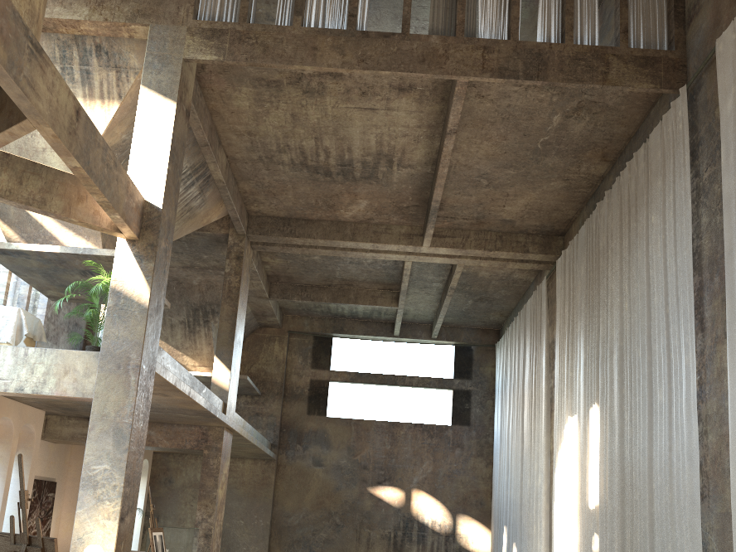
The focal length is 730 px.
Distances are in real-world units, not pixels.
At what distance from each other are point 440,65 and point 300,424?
17502 millimetres

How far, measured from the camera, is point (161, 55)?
39.6 feet

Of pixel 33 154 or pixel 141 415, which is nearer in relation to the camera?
pixel 141 415

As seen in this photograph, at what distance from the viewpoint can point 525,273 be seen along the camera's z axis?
71.2ft

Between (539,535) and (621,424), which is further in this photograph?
(539,535)

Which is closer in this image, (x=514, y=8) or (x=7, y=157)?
(x=7, y=157)

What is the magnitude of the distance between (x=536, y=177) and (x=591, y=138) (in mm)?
1864

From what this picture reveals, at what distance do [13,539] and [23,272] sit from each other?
1034 centimetres

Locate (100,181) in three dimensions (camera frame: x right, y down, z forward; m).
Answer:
(-3.40, -1.19, 9.49)

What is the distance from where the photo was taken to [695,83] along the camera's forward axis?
457 inches

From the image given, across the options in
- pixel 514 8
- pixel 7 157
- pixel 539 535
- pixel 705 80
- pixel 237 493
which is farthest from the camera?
pixel 237 493

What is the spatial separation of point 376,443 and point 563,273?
37.9ft

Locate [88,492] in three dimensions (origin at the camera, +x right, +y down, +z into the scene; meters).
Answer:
(-3.87, 2.99, 9.80)

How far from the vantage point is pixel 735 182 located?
9490 mm

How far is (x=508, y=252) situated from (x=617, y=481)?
7.71 metres

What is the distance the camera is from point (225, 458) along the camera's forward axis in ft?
57.4

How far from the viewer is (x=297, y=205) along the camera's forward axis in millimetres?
18336

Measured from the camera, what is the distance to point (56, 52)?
41.8 feet

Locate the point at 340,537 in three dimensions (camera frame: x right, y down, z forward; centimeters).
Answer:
(-100, 939, 2534)

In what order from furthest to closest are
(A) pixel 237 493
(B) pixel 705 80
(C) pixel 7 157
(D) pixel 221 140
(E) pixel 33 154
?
(A) pixel 237 493 → (D) pixel 221 140 → (E) pixel 33 154 → (B) pixel 705 80 → (C) pixel 7 157

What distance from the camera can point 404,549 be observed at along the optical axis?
25207mm

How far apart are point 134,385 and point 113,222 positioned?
2.41 metres

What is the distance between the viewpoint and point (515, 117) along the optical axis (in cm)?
1401
